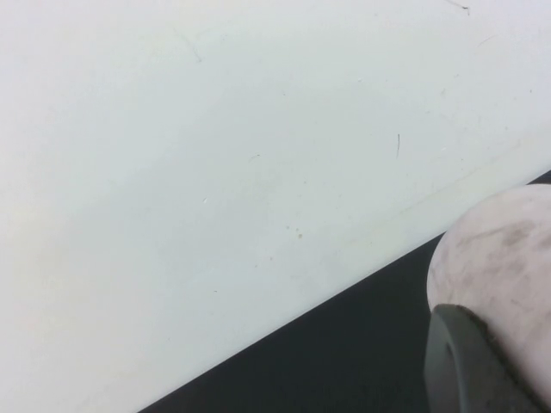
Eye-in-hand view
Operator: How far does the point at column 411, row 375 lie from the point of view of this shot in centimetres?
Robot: 52.8 centimeters
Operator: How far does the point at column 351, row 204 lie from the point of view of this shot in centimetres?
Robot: 60.3 centimeters
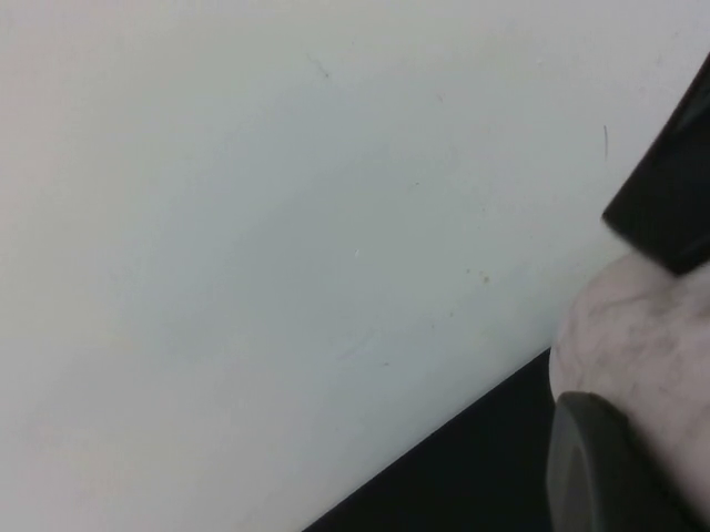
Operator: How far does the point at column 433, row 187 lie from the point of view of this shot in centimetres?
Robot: 53.9 centimeters
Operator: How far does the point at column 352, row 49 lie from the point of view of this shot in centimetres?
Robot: 47.8 centimeters
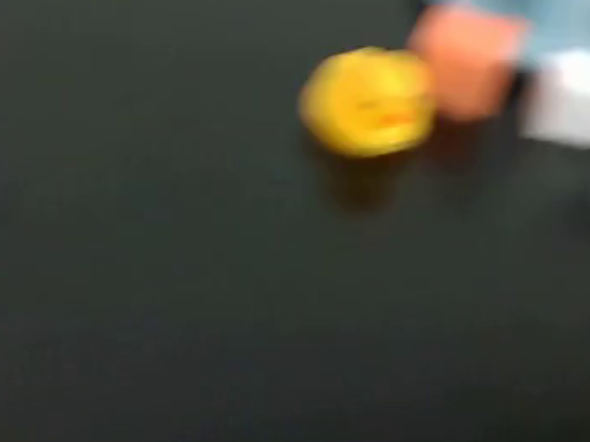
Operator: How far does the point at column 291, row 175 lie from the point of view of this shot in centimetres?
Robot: 43.2 centimeters
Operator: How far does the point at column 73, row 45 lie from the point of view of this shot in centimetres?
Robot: 46.0 centimeters
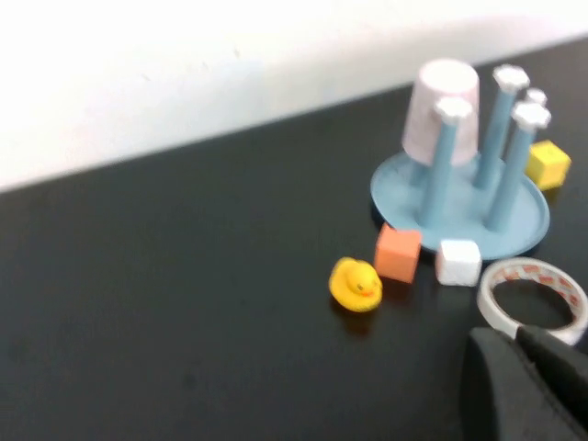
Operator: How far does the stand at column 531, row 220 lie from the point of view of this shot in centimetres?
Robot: 60.3 centimeters
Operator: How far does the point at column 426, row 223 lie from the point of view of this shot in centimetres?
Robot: 58.8 centimeters
